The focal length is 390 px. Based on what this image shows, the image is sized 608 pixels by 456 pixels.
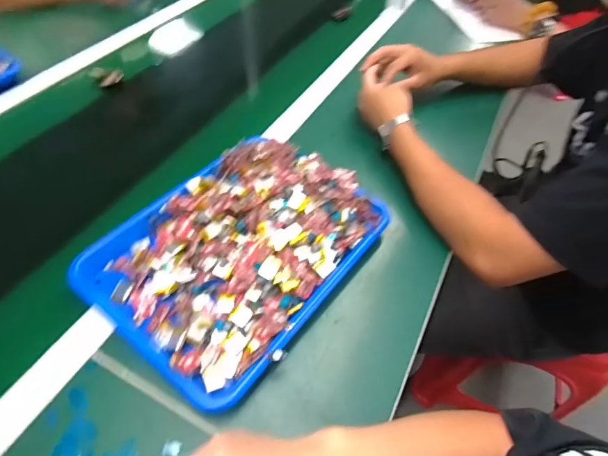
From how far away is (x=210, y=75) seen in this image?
1303mm

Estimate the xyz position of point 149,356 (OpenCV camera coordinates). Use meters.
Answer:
(-0.156, 0.130, 0.392)

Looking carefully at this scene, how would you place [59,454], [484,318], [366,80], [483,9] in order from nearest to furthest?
[59,454]
[366,80]
[484,318]
[483,9]

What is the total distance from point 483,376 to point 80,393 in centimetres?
100.7

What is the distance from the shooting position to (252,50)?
117.0 cm

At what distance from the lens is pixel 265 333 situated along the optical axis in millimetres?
410

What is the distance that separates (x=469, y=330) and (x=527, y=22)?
0.687 metres

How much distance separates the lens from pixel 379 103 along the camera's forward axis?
1.961 feet

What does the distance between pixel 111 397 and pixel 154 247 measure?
0.168 metres

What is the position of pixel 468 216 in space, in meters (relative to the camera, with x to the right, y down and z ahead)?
(0.199, -0.014, 0.471)

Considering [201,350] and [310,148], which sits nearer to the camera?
[201,350]

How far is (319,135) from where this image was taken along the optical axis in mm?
648

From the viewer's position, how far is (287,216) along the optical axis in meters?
0.474

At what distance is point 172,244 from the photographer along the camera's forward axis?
1.549ft

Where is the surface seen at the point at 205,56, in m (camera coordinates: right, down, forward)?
(-0.320, -0.558, 1.265)

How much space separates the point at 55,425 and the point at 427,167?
1.633 ft

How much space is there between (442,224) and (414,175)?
0.078 meters

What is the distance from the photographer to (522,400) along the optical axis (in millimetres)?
1001

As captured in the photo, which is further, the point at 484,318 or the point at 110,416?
the point at 484,318

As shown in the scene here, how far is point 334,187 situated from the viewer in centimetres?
52.9

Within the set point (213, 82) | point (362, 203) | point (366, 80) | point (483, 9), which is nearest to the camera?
point (362, 203)

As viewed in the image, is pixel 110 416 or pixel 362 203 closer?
pixel 110 416

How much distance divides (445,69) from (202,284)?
53.9 cm
